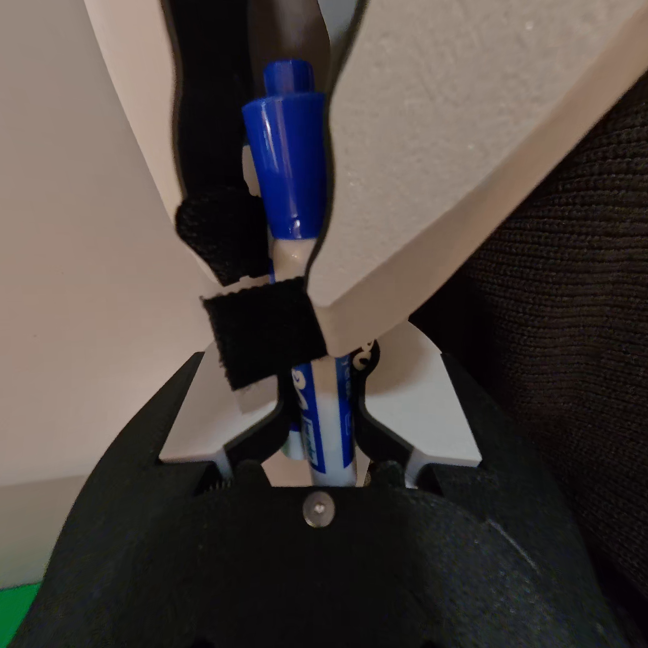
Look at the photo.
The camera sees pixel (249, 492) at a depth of 5.2 centimetres.
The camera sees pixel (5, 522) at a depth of 15.5 centimetres.
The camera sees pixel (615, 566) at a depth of 15.5 centimetres.
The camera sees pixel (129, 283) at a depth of 12.7 centimetres.
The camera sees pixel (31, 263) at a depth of 11.6 centimetres.
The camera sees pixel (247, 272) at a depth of 6.7 centimetres.
